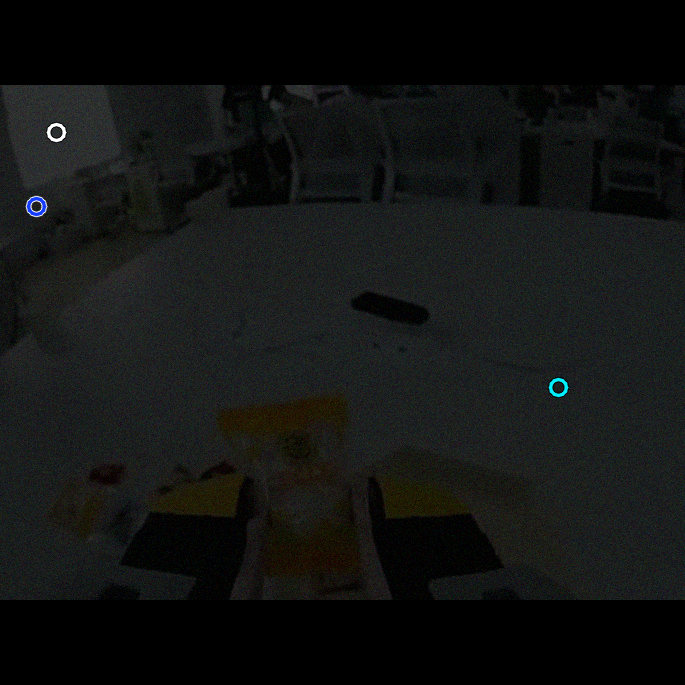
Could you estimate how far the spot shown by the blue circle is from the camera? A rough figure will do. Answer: 11ft.
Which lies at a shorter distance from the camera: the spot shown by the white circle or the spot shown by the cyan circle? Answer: The spot shown by the cyan circle.
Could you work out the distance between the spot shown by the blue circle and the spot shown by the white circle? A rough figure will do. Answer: 3ft.
